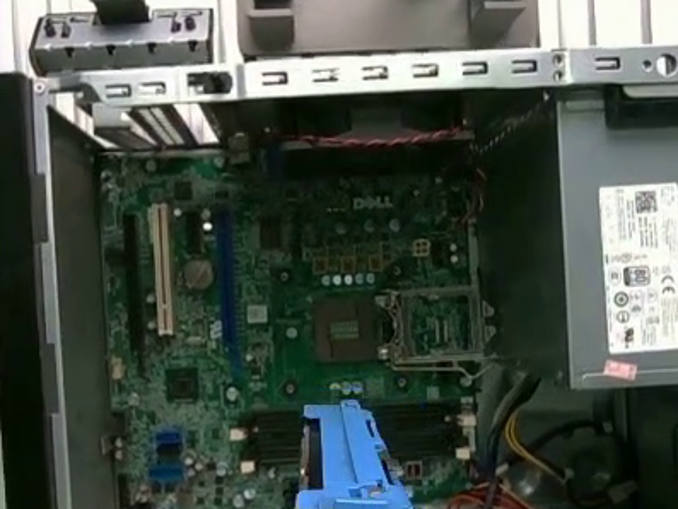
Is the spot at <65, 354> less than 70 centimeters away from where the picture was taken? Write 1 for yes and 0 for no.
1
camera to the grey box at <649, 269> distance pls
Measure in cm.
Somewhere near 31.9 centimeters.
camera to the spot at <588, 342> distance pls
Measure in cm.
It's 31.6 centimeters away.
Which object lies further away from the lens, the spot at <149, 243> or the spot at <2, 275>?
The spot at <149, 243>, I'd say.
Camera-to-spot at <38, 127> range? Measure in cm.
Maybe 29.7 centimeters.
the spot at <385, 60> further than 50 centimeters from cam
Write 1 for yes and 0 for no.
0
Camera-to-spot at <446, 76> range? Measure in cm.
Approximately 30.2 centimeters.
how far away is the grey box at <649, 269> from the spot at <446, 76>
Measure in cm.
It's about 13.0 centimeters.
